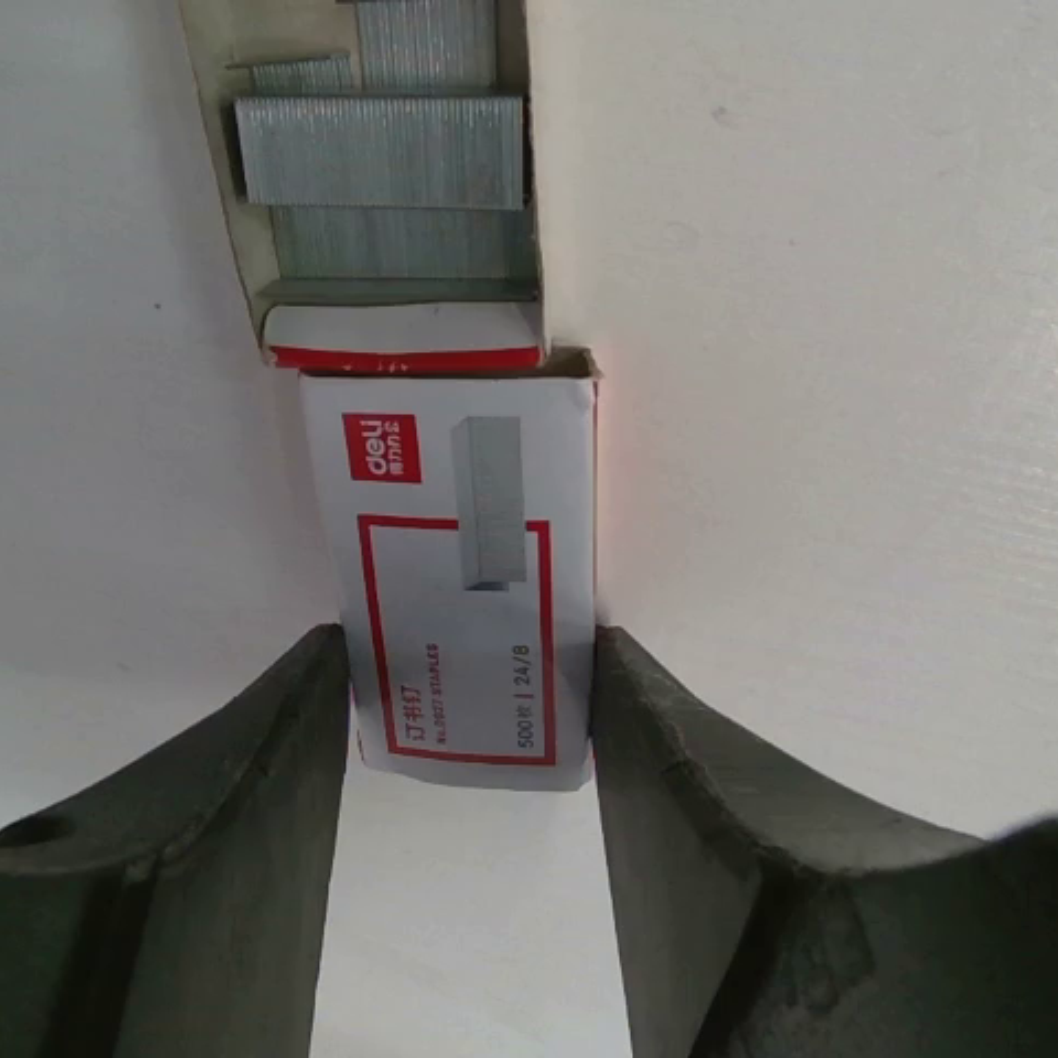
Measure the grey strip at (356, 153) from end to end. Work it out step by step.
True span ≈ 3.4 cm
Edges: (243, 153), (523, 153)
Apparent span = 523 − 243 = 280 px
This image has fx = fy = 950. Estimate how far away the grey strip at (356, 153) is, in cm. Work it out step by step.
Depth = focal length × true span ÷ apparent span = 950 × 3.4 ÷ 280 = 11.5 cm
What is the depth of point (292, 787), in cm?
9.6
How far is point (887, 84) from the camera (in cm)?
10.4
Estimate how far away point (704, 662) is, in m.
0.150
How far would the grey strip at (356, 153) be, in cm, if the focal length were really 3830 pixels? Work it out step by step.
Depth = focal length × true span ÷ apparent span = 3830 × 3.4 ÷ 280 = 46.5 cm
